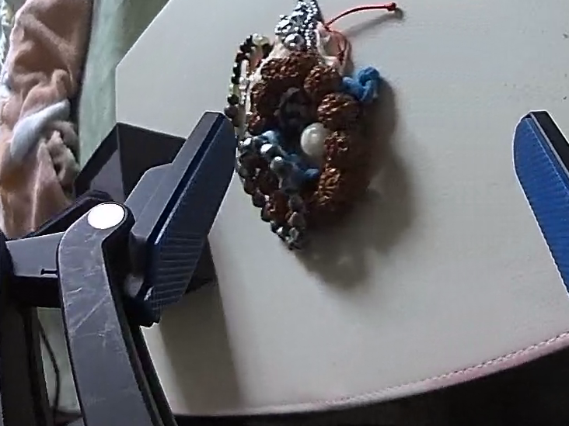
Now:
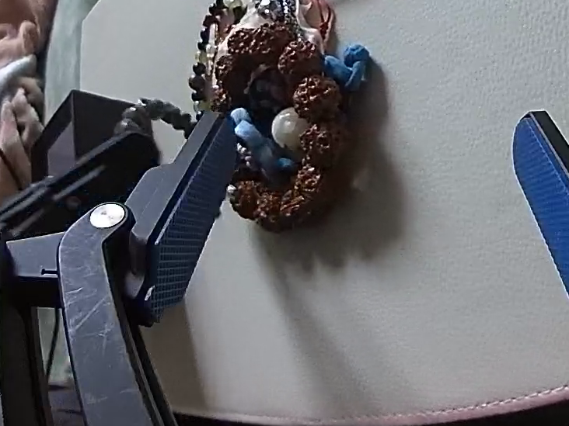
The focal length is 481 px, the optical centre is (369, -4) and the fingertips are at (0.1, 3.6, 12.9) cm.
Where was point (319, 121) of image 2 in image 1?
[339, 129]
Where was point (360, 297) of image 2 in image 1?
[378, 283]
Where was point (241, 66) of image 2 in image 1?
[272, 90]
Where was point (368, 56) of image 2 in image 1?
[379, 76]
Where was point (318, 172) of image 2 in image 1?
[338, 172]
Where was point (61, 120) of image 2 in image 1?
[104, 153]
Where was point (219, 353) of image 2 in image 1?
[254, 351]
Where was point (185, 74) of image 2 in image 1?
[222, 106]
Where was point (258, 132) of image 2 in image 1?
[283, 149]
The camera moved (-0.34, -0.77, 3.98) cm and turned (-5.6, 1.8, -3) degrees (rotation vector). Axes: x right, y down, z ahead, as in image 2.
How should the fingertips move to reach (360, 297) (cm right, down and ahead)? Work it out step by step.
In image 1: (378, 283)
Lens distortion: large, but it mostly cancels out here
Without the rotation = (378, 283) rotated by (5.6, -1.8, 3) degrees = (350, 222)
Disparity in y = 222 - 297 = -75 px
Pixels from centre = 222 - (-4) = 226 px
Depth = (focal length * move down - pixels from centre * move ahead) / disparity = (481 * (-0.77) - 226 * 3.98) / (-75) = (-370.37 - 899.48) / (-75) = -1269.85 / (-75) = 16.9 cm
Right of the camera: about -0.4 cm
Down from the camera: about 12.4 cm
From the fingertips = (right, down, depth) - fingertips = (-0.4, 12.4, 16.9) - (0.1, 3.6, 12.9) = (-0.5, 8.8, 4.0) cm
Is that point where the fingertips would close? no
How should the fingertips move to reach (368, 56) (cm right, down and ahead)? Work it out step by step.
In image 1: (379, 76)
Lens distortion: too large to triangulate
Depth by eye: about 19.4 cm
Right of the camera = (x - centre x) * depth / focal length = (368 - 369) * 19.4 / 481 = 0.0 cm
Down from the camera = (y - centre y) * depth / focal length = (56 - (-4)) * 19.4 / 481 = 2.4 cm
From the fingertips = (right, down, depth) - fingertips = (0.0, 2.4, 19.4) - (0.1, 3.6, 12.9) = (-0.1, -1.2, 6.5) cm
Is that point where the fingertips would close? no
